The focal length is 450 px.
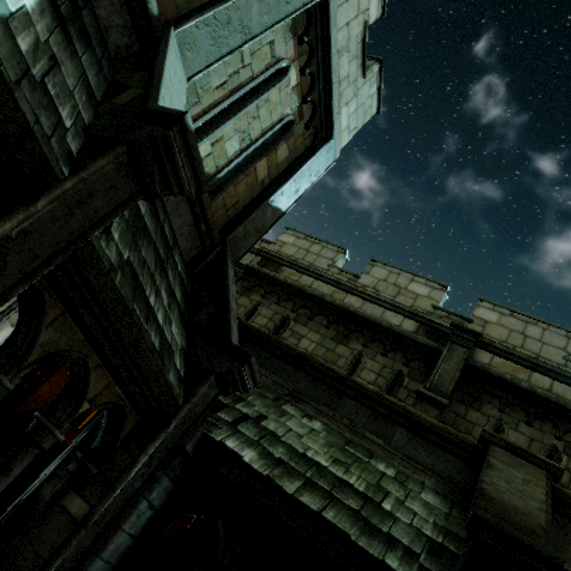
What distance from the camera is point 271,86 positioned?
22.6 ft

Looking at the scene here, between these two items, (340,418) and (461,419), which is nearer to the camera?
(340,418)

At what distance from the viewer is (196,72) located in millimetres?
5198

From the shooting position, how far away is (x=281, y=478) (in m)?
5.31

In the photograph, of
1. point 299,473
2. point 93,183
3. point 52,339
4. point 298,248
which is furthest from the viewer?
point 298,248

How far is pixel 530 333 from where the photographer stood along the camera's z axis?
1132 centimetres

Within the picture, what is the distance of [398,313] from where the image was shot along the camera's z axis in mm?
12006

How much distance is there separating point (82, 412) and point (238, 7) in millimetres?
5049

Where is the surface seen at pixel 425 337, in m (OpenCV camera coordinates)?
(3.36, 1.23, 11.52)

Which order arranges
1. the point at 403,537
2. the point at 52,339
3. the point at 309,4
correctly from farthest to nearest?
the point at 309,4
the point at 403,537
the point at 52,339

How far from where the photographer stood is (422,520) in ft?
17.9

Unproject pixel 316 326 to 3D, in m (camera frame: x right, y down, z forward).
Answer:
(0.78, 1.05, 12.30)

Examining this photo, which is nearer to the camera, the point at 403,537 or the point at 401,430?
the point at 403,537

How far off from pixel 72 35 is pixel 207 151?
2.99m

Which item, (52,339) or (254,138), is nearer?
(52,339)

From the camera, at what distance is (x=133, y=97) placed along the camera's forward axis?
3794 mm

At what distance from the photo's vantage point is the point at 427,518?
5.55m

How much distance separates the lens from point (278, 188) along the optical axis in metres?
7.78

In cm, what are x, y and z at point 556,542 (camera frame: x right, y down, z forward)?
(320, 303, 599)

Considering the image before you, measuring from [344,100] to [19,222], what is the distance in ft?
24.3

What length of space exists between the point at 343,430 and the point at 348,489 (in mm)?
1280

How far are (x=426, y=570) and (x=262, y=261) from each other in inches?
388

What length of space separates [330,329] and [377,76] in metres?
6.27
